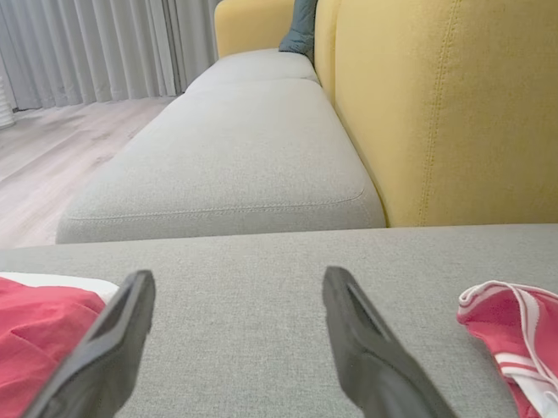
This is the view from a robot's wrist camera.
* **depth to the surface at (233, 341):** 30.9 centimetres
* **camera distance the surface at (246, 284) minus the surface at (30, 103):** -342.4 centimetres
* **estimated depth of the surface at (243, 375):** 27.9 centimetres
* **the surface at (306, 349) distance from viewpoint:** 29.9 centimetres
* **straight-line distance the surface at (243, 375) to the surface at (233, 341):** 3.5 centimetres
